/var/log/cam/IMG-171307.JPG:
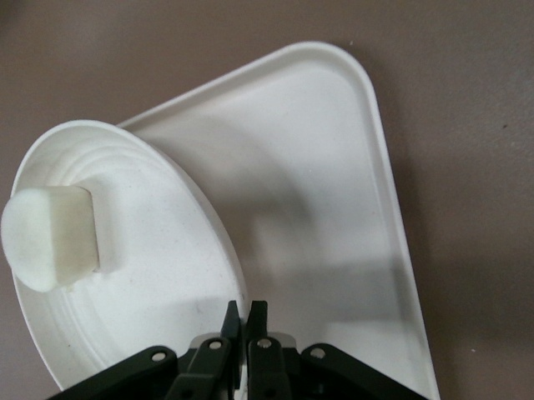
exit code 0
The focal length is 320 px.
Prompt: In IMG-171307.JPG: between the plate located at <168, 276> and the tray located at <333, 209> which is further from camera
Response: The plate

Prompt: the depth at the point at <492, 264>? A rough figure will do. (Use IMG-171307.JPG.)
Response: Approx. 14 cm

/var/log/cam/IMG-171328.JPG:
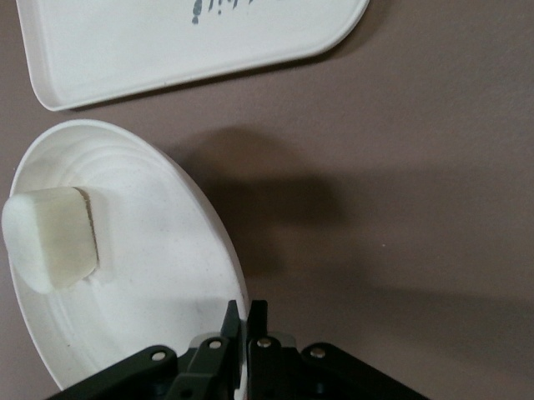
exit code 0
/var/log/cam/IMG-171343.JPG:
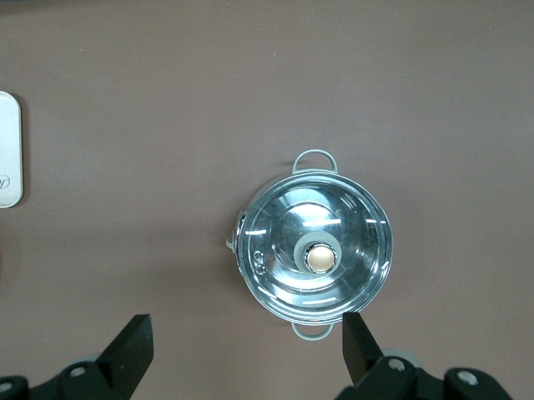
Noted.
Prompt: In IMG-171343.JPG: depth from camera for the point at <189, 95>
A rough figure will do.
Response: Approx. 62 cm

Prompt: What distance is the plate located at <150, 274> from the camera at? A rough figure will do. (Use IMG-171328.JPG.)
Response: Approx. 20 cm

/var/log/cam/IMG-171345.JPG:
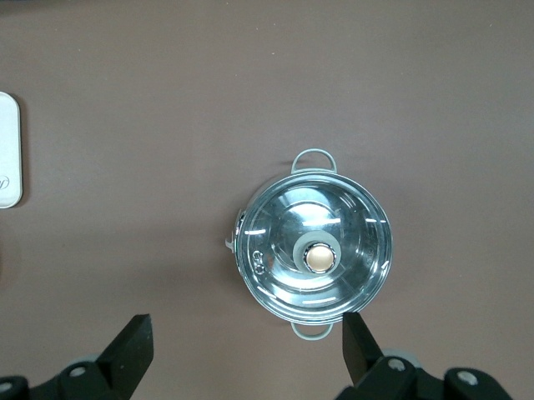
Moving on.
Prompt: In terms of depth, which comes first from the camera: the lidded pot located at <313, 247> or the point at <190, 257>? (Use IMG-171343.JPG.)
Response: The lidded pot located at <313, 247>

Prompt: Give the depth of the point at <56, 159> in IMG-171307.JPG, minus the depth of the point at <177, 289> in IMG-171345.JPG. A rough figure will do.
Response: -44 cm

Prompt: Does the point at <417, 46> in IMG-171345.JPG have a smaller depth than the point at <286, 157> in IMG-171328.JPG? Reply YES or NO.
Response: NO

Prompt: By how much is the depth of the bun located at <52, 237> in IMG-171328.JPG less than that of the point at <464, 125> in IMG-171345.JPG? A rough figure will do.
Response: 42 cm

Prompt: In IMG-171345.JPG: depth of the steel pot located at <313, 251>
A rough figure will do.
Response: Approx. 45 cm

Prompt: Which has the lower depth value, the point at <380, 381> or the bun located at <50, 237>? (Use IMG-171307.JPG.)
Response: The point at <380, 381>

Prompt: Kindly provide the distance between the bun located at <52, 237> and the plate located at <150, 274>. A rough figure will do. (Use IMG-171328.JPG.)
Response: Approx. 6 cm

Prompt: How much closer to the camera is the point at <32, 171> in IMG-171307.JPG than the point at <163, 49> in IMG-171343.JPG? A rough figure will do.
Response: 41 cm

